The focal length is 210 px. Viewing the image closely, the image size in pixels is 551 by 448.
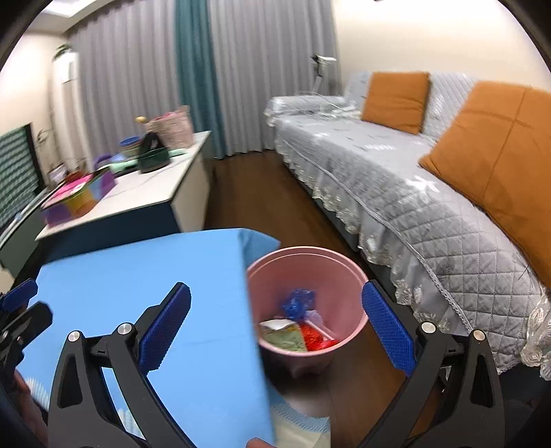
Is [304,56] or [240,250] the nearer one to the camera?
[240,250]

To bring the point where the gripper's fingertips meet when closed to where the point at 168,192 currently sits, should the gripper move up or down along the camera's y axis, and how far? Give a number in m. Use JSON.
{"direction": "up", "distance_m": 0.117}

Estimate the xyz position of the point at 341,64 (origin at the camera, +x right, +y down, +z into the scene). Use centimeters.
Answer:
(71.0, -174.6, 171.5)

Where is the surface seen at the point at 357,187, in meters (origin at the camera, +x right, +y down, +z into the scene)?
(0.253, -0.118, 0.609)

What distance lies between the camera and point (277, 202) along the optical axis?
122.3 cm

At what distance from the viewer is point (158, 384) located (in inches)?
7.59

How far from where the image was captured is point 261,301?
0.458 metres

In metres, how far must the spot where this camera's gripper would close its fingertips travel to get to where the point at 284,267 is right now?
0.345

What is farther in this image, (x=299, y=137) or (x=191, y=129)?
(x=299, y=137)

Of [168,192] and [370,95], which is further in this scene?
[370,95]

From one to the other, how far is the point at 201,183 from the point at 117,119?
1845 millimetres

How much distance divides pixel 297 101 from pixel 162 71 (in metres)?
1.424

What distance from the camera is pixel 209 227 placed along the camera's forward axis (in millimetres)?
1060

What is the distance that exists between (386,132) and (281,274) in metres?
0.892

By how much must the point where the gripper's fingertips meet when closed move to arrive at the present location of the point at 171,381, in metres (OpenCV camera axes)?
(-0.139, 0.169, 0.071)

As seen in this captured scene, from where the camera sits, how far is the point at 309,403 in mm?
385

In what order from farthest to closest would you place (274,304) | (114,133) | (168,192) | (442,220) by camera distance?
1. (114,133)
2. (274,304)
3. (168,192)
4. (442,220)

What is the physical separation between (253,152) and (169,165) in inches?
64.78

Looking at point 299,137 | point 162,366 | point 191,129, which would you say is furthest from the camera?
point 299,137

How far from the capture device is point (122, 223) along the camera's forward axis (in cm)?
42.0

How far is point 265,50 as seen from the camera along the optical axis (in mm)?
1606

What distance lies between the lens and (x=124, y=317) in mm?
281

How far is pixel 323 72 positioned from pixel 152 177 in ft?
6.530

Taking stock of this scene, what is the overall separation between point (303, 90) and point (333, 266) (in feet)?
7.064

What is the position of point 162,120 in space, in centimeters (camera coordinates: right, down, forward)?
(-51.6, -48.3, 77.5)

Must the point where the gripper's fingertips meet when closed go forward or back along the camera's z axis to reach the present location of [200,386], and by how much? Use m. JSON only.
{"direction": "forward", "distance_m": 0.070}

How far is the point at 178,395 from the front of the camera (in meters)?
0.184
